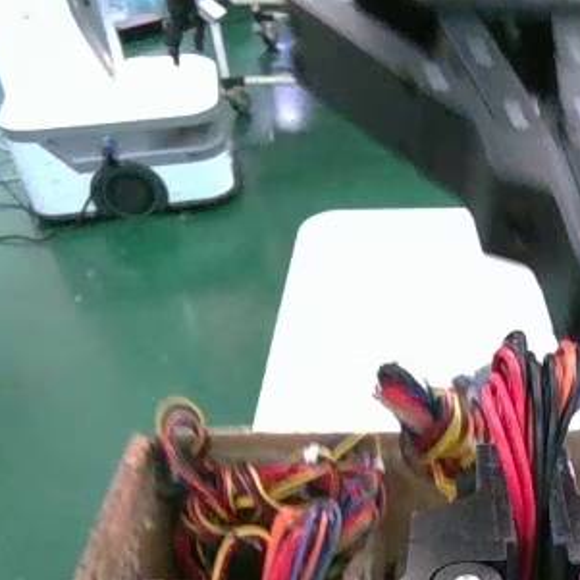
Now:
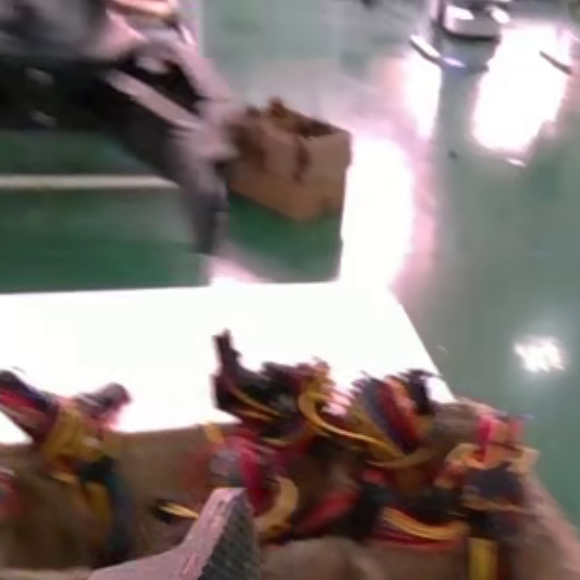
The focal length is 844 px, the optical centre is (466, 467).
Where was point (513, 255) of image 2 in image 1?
out of view
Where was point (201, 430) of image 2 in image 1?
out of view
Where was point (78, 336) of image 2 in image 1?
[427, 260]
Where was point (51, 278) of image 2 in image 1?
[391, 178]
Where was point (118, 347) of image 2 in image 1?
[466, 275]
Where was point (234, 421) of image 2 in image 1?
out of view
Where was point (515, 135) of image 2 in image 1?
out of view
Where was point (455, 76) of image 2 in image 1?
out of view
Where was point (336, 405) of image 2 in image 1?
out of view
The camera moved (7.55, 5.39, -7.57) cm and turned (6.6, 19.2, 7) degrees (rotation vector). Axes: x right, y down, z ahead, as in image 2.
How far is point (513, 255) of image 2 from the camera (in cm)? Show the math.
Same point in image 1: out of view, so can't triangulate
Depth by eye: about 315.8 cm
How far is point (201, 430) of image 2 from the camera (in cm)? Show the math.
Same point in image 1: out of view, so can't triangulate
Depth by eye: about 47.8 cm
